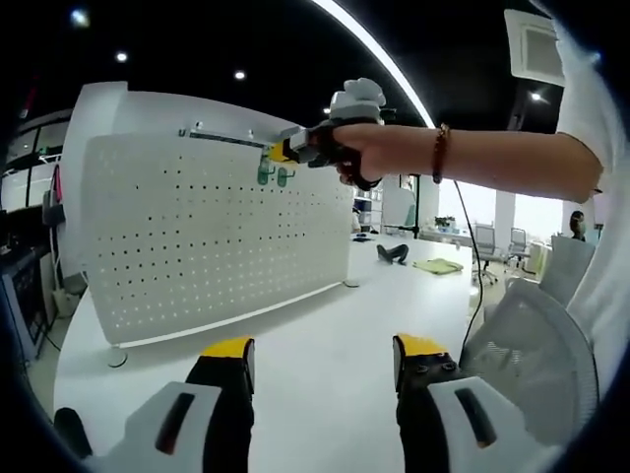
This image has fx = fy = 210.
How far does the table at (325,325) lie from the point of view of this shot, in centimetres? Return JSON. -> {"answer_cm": 42.9}
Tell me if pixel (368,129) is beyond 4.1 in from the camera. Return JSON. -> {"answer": true}
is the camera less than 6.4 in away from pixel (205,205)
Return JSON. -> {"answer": false}
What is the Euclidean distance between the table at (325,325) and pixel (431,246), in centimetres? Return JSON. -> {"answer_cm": 142.8}
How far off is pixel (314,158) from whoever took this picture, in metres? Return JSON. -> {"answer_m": 0.273}
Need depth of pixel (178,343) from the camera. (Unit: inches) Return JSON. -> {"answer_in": 11.4}
